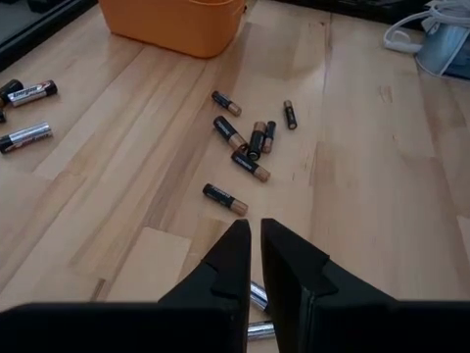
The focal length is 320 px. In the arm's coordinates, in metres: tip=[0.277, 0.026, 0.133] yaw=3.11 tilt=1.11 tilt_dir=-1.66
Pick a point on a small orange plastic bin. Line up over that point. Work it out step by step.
Small orange plastic bin: at (188, 25)
Going straight down, the gripper lands at: (212, 351)
Offset right in the image ~ -0.046 m
Offset up in the image ~ 0.354 m
Image right, in the arm's axes = (cos(yaw), sin(yaw)) = (cos(3.11), sin(3.11)) = (-1.000, 0.032)
Image up, in the arm's axes = (-sin(yaw), cos(yaw)) = (-0.032, -1.000)
Move = offset right * image right + offset up * image up = -0.046 * (-1.000, 0.032) + 0.354 * (-0.032, -1.000) = (0.035, -0.355) m
Target = tip + move = (0.277, 0.026) + (0.035, -0.355) = (0.312, -0.329) m
Distance to move = sqrt(0.035**2 + (-0.355)**2) = 0.357 m
Lined up before moving (within 0.02 m)? 0.357 >= 0.02, so no
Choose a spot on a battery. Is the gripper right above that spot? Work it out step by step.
Battery: at (12, 141)
Going straight down, the gripper lands at: (212, 351)
Offset right in the image ~ -0.196 m
Offset up in the image ~ 0.169 m
Image right, in the arm's axes = (cos(yaw), sin(yaw)) = (cos(3.11), sin(3.11)) = (-1.000, 0.032)
Image up, in the arm's axes = (-sin(yaw), cos(yaw)) = (-0.032, -1.000)
Move = offset right * image right + offset up * image up = -0.196 * (-1.000, 0.032) + 0.169 * (-0.032, -1.000) = (0.191, -0.175) m
Target = tip + move = (0.277, 0.026) + (0.191, -0.175) = (0.468, -0.149) m
Distance to move = sqrt(0.191**2 + (-0.175)**2) = 0.259 m
Lined up (within 0.02 m)? 0.259 >= 0.02, so no
